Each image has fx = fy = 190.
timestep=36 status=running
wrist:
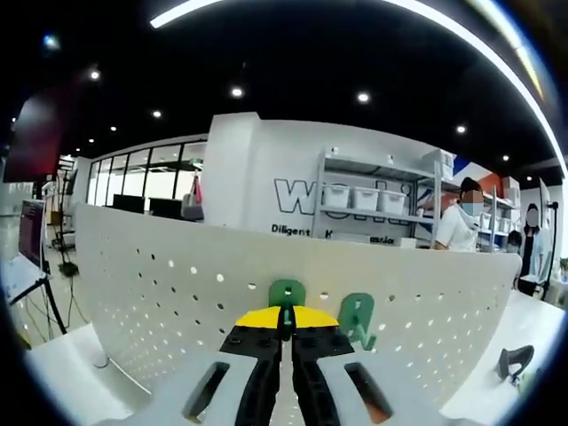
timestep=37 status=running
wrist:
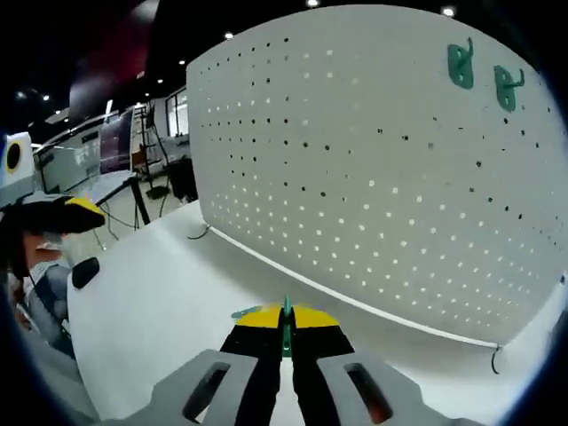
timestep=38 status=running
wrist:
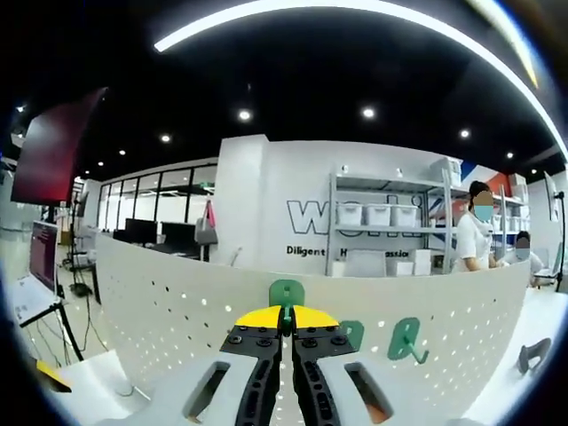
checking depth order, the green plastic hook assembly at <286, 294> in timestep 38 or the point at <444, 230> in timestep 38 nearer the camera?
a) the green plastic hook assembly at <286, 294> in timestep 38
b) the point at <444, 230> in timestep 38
a

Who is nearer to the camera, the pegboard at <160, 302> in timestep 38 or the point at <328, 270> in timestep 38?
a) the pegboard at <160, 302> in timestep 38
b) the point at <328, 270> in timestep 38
a

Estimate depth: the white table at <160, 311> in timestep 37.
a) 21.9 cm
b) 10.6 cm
a

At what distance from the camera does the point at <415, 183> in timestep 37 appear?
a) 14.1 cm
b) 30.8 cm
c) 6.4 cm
a

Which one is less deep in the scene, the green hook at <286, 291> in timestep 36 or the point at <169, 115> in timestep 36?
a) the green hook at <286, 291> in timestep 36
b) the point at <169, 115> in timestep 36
a

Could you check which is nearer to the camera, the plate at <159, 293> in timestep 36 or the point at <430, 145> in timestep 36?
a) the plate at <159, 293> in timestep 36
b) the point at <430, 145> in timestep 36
a

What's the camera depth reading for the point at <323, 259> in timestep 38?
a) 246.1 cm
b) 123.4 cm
a

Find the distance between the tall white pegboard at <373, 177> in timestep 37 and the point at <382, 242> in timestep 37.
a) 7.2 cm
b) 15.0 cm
a

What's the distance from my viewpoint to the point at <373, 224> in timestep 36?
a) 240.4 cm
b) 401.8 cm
a

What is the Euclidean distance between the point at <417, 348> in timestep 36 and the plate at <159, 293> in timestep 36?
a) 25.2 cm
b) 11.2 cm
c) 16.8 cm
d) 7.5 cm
a

